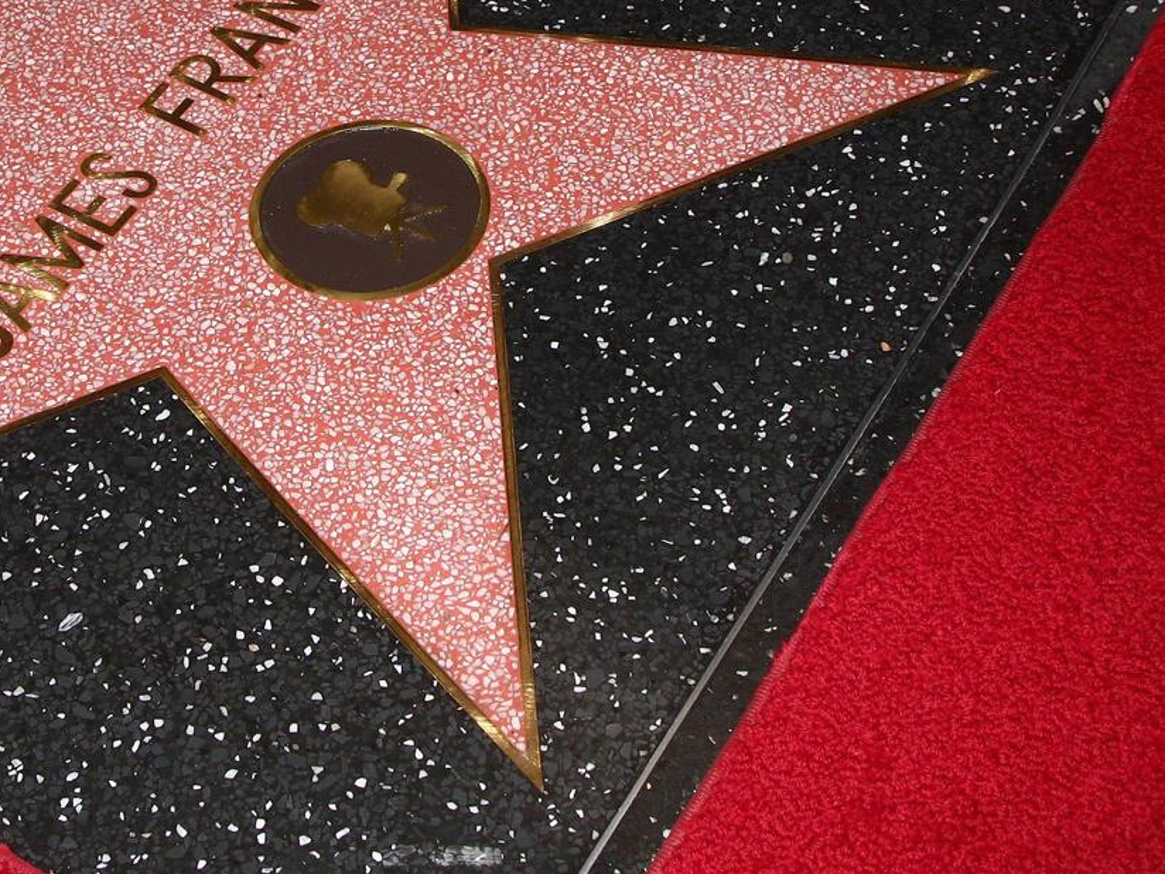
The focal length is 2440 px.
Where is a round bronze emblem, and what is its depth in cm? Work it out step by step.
Pixel: (371, 210)
Opposite edges: (252, 225), (489, 195)
Size in pixels = √((489 - 252)² + (225 - 195)²) = 239 px
True size ≈ 12.9 cm
Depth = focal length · true size / size in pixels = 2440 · 12.9 / 239 = 131.7 cm
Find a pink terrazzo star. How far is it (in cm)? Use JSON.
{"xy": [187, 243], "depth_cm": 131.4}
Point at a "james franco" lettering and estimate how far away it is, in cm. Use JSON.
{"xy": [173, 106], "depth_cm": 137.5}
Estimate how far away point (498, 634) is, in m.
1.167
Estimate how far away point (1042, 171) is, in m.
1.312
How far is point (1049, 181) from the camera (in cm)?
130.8
